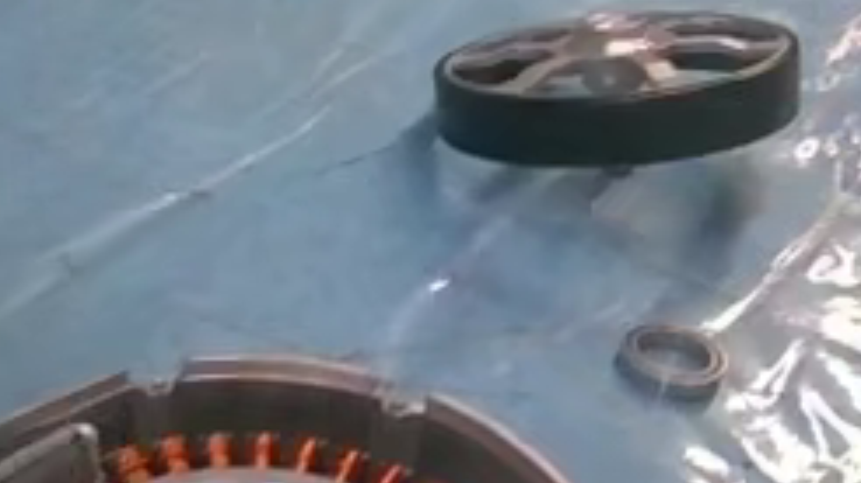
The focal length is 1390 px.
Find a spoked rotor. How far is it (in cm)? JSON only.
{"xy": [614, 85], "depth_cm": 29.6}
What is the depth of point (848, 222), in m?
0.330
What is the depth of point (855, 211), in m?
0.335
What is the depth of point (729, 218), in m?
0.328
